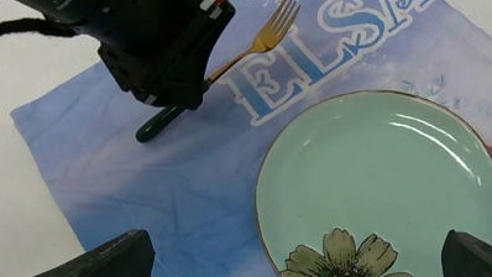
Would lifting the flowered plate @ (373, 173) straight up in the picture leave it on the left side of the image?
No
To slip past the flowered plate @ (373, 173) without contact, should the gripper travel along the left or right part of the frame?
Left
